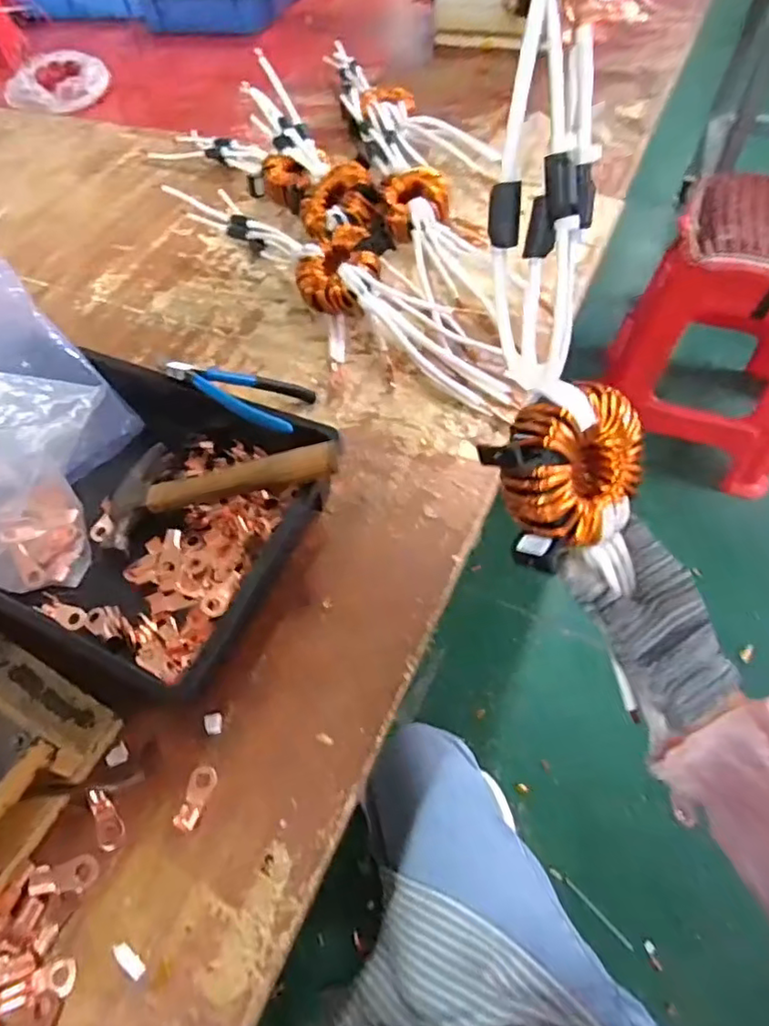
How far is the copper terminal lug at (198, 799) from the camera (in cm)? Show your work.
Opposite edges: (210, 766), (179, 831)
True size ≈ 4.9 cm
Apparent size = √((210 − 179)² + (831 − 766)²) = 72 px
Focal length ≈ 600 px
Depth = focal length × true size / apparent size = 600 × 4.9 / 72 = 40.8 cm
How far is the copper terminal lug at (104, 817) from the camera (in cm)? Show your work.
Opposite edges: (99, 789), (114, 851)
True size ≈ 4.3 cm
Apparent size = √((114 − 99)² + (851 − 789)²) = 64 px
Depth = focal length × true size / apparent size = 600 × 4.3 / 64 = 40.3 cm
